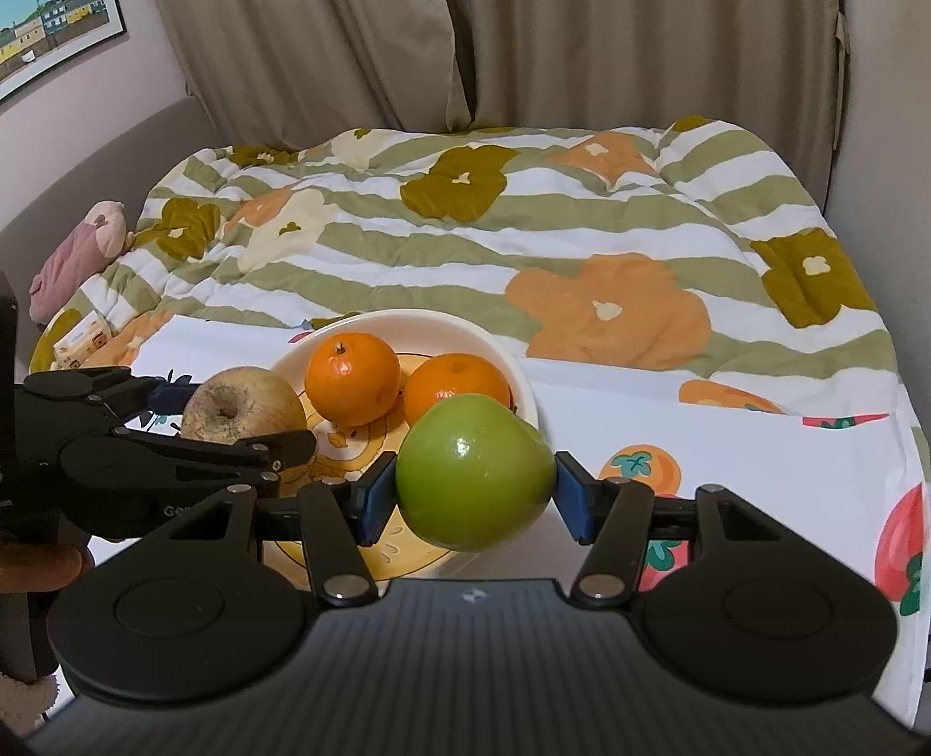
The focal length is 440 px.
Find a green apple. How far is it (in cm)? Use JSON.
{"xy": [476, 471], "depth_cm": 11.2}
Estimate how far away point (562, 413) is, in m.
0.261
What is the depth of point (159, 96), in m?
1.094
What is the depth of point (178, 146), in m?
1.155
